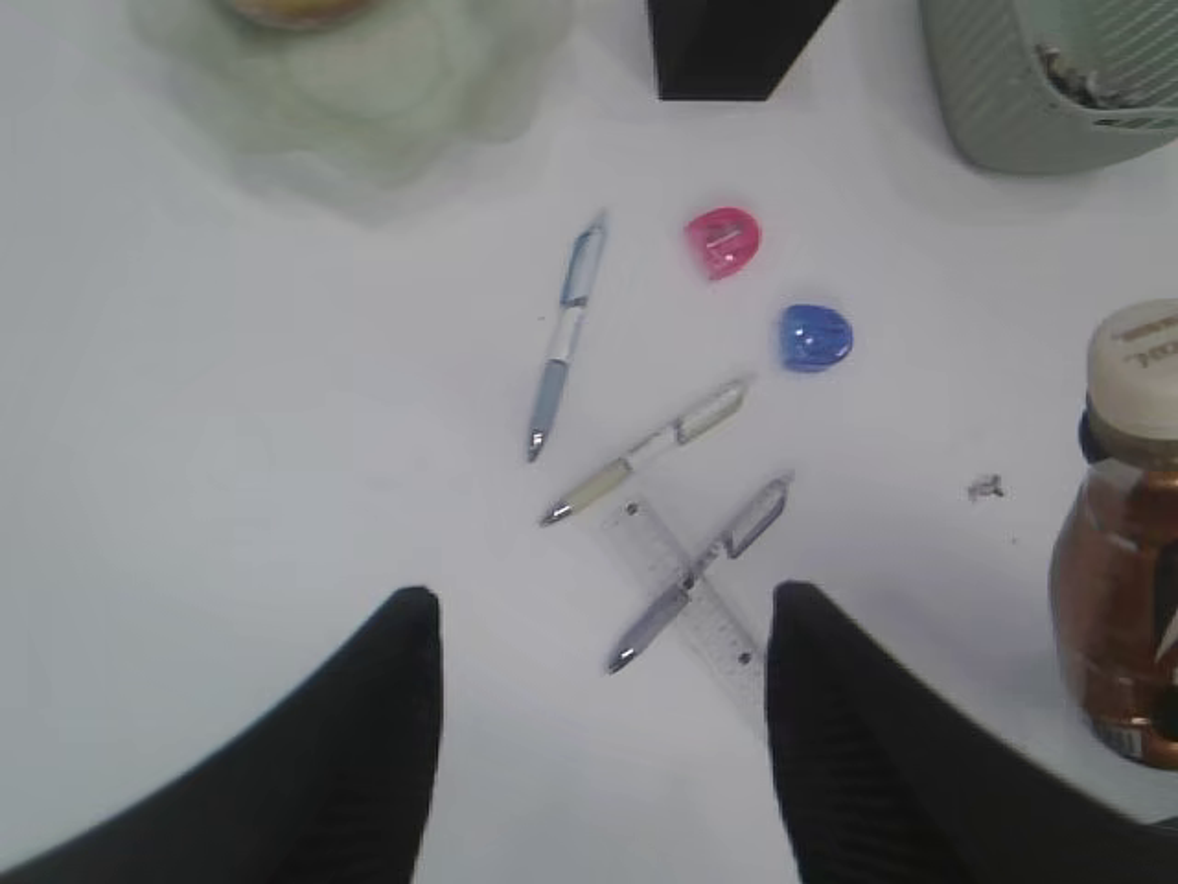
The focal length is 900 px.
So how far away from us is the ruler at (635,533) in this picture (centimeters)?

About 47.8 cm

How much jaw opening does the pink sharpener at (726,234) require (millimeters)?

About 40 mm

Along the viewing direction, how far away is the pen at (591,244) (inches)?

About 19.9 in

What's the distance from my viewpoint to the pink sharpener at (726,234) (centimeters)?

About 51.6 cm

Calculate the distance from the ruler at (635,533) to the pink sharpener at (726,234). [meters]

About 0.177 m

